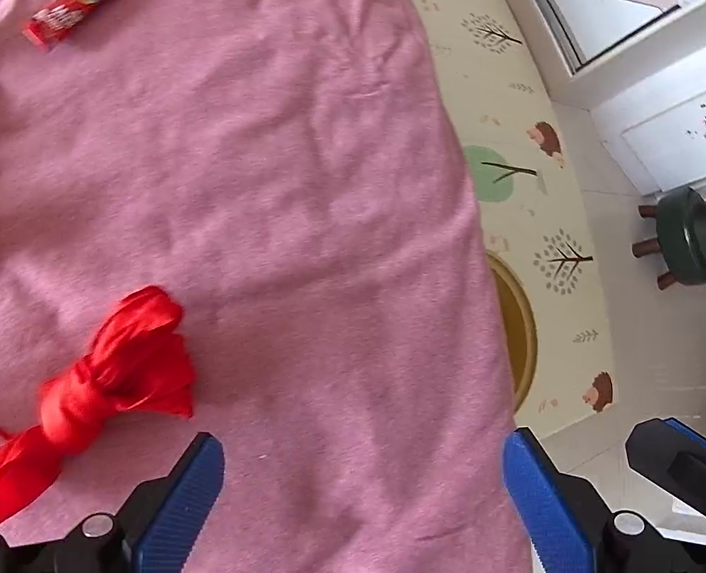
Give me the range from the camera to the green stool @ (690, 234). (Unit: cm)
Close to 107.5 centimetres.
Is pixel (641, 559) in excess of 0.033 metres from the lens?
yes
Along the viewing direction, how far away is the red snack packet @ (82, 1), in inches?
Depth: 8.7 inches.
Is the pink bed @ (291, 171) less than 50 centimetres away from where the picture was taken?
yes
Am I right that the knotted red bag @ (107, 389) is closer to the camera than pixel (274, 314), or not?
yes
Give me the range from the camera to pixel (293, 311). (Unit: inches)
Its depth is about 10.3 inches.
